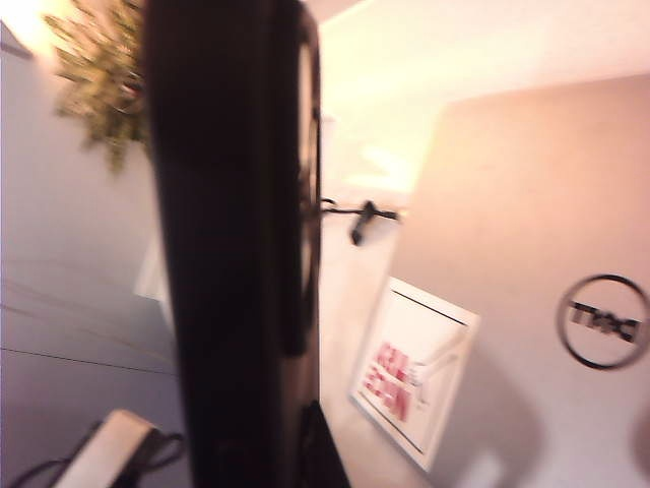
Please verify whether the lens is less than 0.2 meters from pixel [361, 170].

Nope.

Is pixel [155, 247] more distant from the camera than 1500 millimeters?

Nope.

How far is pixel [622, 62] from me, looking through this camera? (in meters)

Looks like 0.24 meters.

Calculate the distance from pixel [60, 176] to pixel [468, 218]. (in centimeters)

It comes to 100 centimeters.

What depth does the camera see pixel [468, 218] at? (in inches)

That's 11 inches.

